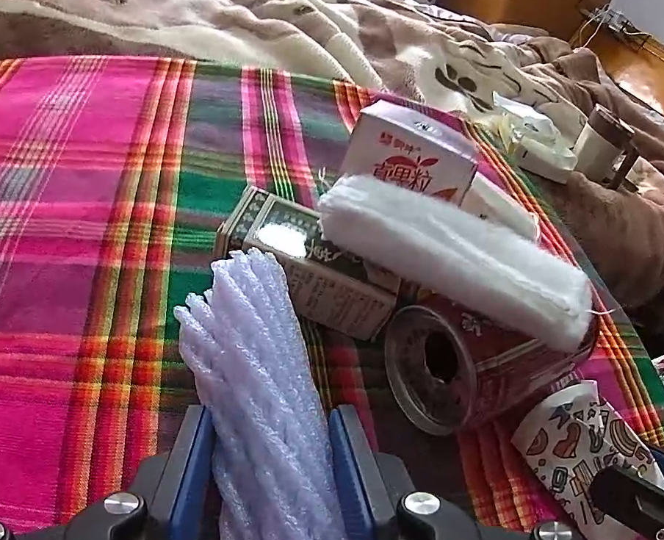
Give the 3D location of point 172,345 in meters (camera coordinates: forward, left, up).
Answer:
(0.151, 0.056, -0.027)

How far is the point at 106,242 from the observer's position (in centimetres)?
17.4

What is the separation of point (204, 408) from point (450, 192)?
0.387ft

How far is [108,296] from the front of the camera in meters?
0.156

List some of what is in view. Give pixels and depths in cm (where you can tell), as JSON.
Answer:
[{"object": "dark green box", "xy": [309, 256], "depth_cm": 16.0}, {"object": "pale lilac foam net sleeve", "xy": [261, 374]}]

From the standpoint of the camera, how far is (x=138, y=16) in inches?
20.01

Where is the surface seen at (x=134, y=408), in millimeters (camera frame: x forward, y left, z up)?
(130, 63, -44)

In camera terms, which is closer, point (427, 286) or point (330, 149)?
point (427, 286)

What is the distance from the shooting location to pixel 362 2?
0.988m

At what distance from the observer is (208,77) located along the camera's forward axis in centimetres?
30.5

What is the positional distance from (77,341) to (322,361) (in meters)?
0.090

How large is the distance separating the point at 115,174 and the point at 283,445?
0.550 ft

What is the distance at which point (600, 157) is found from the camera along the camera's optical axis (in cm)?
64.8

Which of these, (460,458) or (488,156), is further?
(488,156)

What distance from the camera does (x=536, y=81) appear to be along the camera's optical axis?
2.619 feet

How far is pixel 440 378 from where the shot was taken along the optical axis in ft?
0.491

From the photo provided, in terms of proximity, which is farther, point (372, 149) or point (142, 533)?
point (372, 149)

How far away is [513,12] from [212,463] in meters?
2.154
